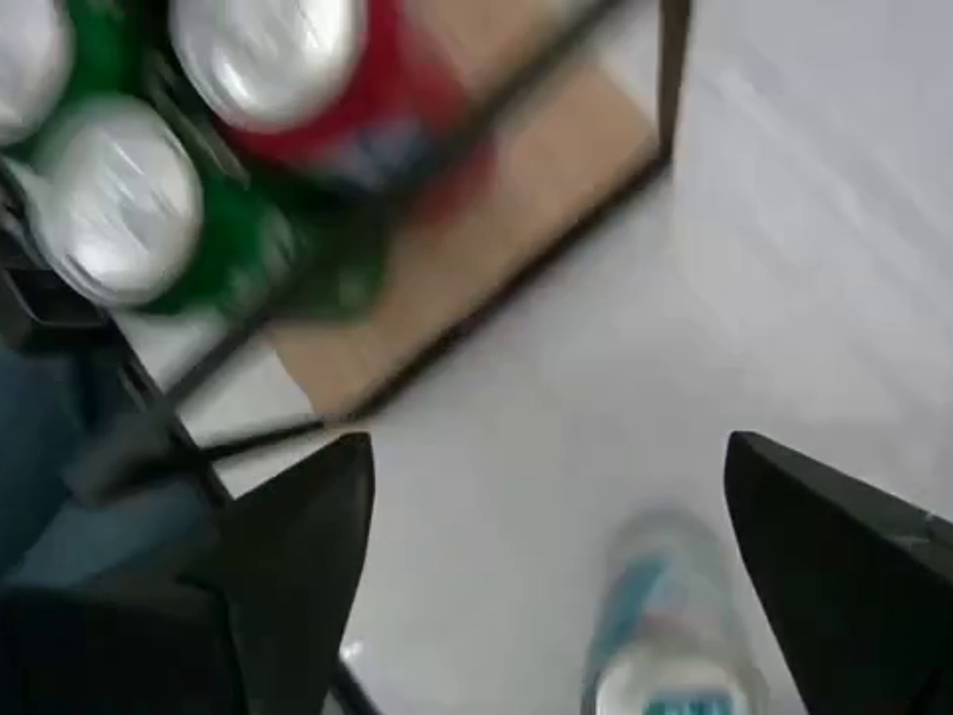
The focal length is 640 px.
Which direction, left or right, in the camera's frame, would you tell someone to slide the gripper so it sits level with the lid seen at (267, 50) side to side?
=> Left
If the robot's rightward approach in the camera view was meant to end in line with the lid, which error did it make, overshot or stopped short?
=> Overshot
